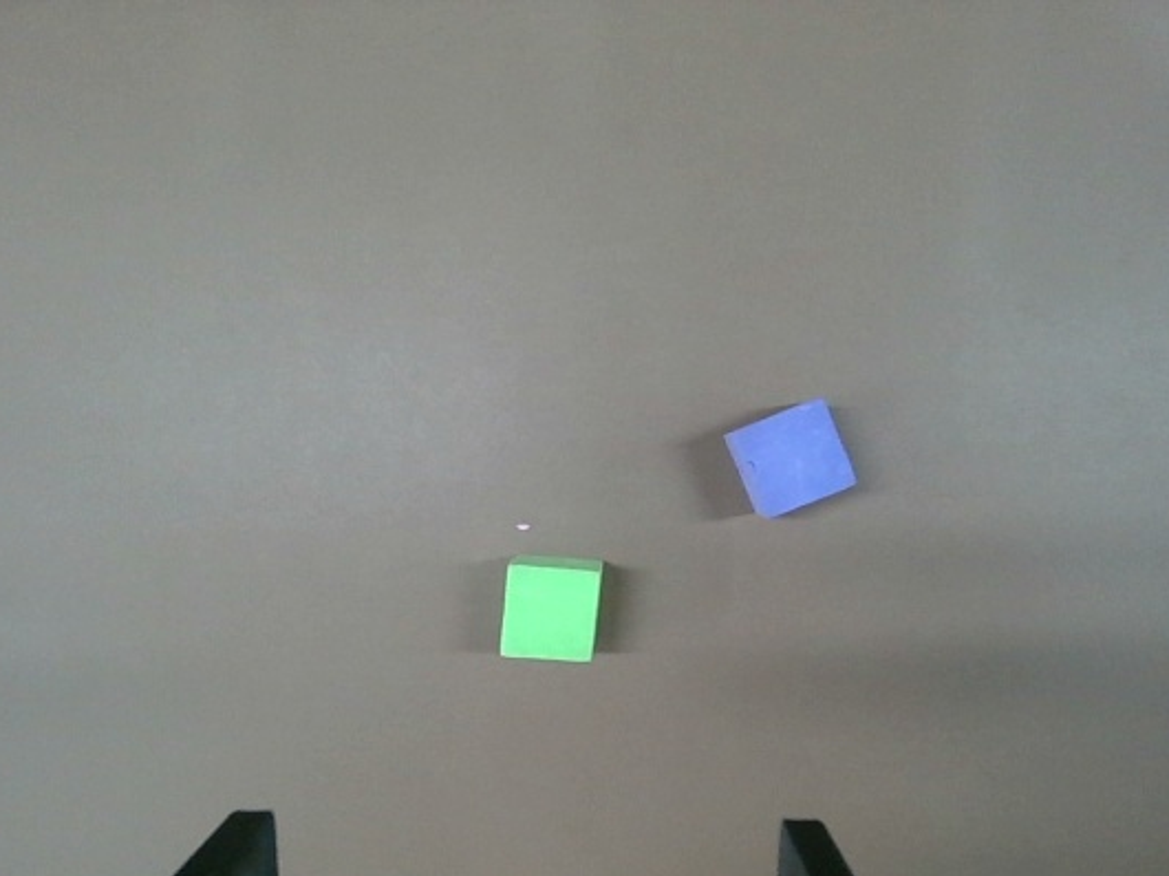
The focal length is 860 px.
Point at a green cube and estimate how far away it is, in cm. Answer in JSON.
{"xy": [554, 594], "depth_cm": 55.0}
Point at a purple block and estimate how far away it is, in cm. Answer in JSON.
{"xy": [788, 453], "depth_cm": 53.5}
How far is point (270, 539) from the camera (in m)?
0.619
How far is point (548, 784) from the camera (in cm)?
62.2
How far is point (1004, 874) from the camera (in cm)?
60.5
